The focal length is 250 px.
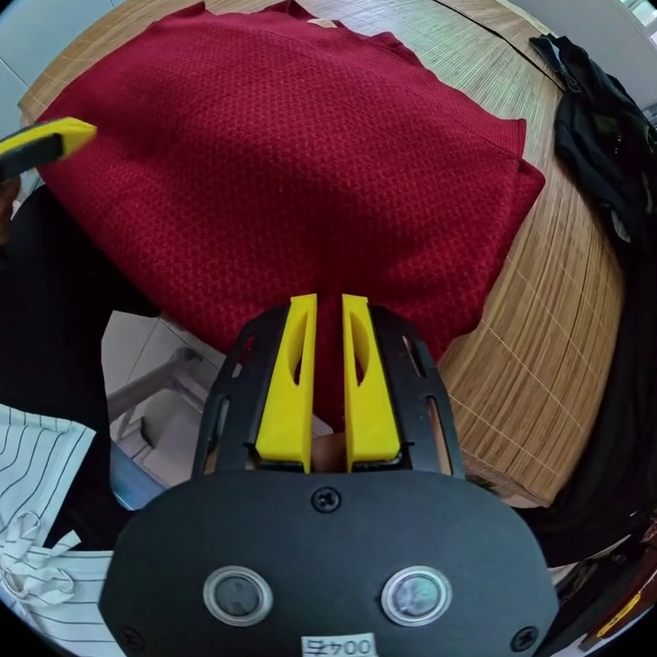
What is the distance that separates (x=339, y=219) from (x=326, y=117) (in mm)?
107

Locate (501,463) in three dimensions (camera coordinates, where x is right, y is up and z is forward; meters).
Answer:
(0.219, -0.176, 0.241)

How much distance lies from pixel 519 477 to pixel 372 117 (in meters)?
0.471

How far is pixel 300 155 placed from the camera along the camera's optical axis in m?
0.166

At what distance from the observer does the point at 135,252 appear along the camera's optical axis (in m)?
0.172

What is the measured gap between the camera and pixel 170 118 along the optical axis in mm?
157

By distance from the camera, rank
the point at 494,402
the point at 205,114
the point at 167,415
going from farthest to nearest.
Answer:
the point at 167,415
the point at 494,402
the point at 205,114

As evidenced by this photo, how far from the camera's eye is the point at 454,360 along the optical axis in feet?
0.744

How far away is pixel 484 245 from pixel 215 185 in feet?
0.779

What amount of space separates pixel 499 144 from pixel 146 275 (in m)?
0.388

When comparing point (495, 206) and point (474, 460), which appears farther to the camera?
point (474, 460)

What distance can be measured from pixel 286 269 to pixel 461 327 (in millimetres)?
146

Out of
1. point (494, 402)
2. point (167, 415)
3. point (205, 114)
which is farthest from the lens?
point (167, 415)

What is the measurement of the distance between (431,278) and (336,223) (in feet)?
0.283

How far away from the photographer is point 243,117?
16.1cm

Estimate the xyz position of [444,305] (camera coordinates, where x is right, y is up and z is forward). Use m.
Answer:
(0.090, 0.017, 0.177)

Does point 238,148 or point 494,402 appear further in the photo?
point 494,402

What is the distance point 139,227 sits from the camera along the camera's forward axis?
0.171m

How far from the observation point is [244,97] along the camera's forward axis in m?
0.162

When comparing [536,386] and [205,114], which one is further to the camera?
[536,386]

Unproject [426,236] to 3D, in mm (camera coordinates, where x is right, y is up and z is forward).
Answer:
(80, 74, 181)

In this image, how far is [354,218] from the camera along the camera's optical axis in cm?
17.6

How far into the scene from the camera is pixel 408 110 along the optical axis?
6.98 inches
